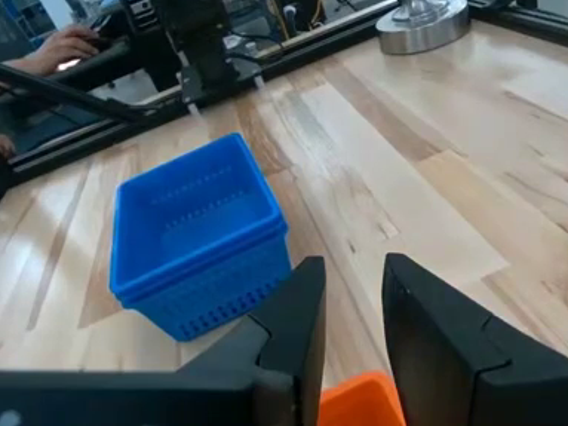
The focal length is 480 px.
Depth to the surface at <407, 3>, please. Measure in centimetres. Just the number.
63.5
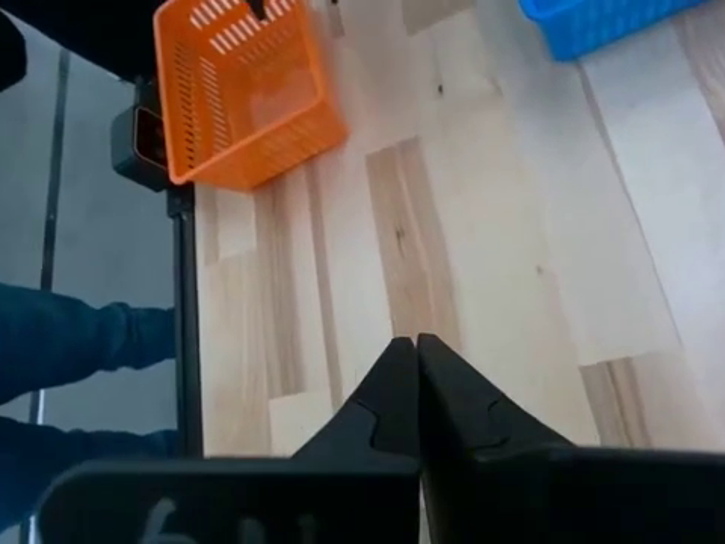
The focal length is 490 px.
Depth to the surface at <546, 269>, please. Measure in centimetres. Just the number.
24.9
